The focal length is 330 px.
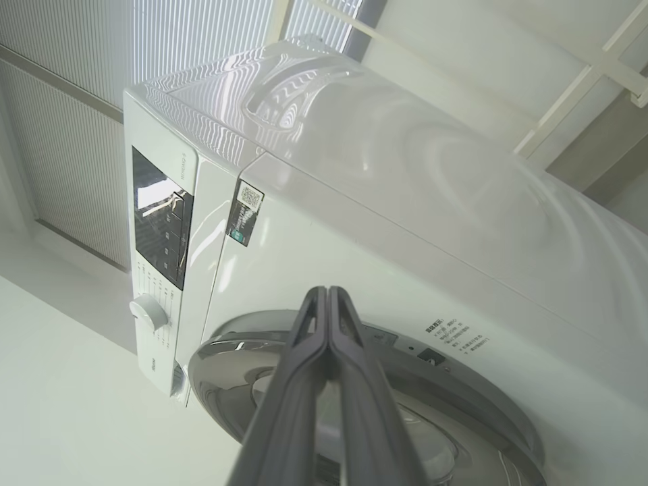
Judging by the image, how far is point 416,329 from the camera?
27.5cm

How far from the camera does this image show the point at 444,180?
1.138ft

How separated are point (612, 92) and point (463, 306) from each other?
105.2 centimetres

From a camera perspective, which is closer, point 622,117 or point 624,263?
point 624,263

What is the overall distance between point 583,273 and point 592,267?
2.5 centimetres

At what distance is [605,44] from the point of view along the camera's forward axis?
2.764 ft

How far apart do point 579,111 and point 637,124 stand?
14.8 cm

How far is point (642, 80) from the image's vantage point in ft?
2.83

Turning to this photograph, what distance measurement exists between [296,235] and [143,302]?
0.944ft

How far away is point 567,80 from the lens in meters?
0.93

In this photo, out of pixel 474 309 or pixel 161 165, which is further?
pixel 161 165

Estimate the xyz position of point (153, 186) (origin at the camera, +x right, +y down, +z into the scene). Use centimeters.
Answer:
(-15.9, -5.2, 31.0)

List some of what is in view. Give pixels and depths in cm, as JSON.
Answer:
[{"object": "knob", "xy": [148, 312], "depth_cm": 43.7}, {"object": "control panel", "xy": [162, 223], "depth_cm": 33.6}]

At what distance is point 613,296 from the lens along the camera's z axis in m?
0.30

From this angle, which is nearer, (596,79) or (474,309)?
(474,309)

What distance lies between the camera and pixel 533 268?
0.29 metres

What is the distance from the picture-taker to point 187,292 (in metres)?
0.39

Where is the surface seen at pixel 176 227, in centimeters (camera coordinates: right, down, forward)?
(-14.7, -1.5, 32.9)
